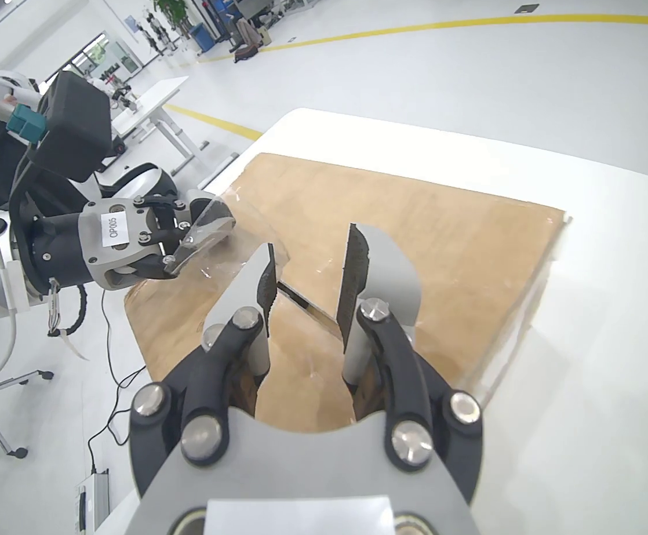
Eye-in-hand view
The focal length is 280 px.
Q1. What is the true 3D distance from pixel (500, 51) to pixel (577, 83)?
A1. 1.8ft

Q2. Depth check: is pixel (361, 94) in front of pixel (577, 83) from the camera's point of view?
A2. no

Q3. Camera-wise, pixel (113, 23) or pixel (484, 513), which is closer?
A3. pixel (484, 513)

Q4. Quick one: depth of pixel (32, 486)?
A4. 4.0ft

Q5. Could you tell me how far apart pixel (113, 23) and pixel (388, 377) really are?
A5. 24.4ft

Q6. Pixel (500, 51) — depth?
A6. 4.8ft

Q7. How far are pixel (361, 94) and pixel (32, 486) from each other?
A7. 9.5ft

